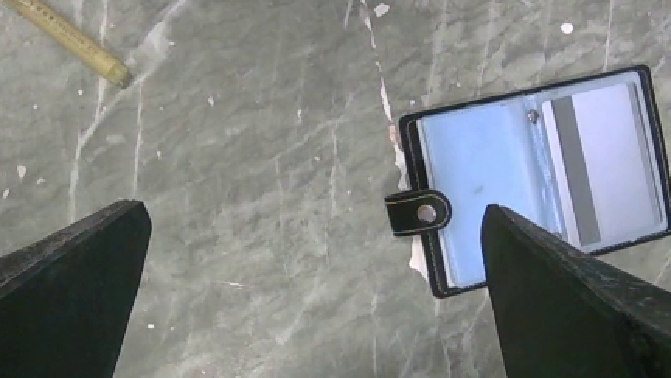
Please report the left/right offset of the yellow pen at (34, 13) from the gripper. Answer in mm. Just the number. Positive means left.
+152

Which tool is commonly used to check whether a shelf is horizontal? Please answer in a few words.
A spirit level

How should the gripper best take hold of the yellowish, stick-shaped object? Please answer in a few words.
Across its narrow width

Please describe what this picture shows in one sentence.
Two dark gripper fingers are seen above a grey, marble-patterned surface on which lie an open black-edged card holder with clear sleeves and a yellowish, pen-like stick.

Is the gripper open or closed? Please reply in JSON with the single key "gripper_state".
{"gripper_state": "open"}

